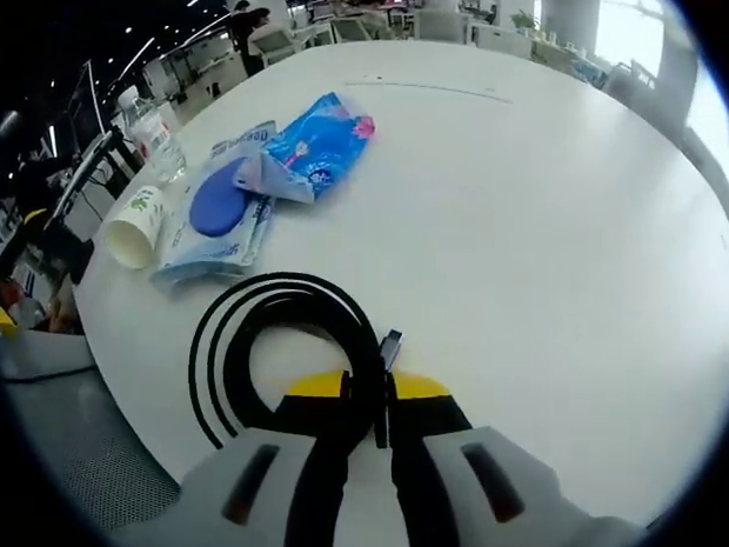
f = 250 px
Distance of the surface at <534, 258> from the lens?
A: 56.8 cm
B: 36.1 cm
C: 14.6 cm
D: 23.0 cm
C
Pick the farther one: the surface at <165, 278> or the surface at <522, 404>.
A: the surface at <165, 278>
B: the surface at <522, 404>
A
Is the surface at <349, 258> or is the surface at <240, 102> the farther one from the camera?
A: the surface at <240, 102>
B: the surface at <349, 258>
A
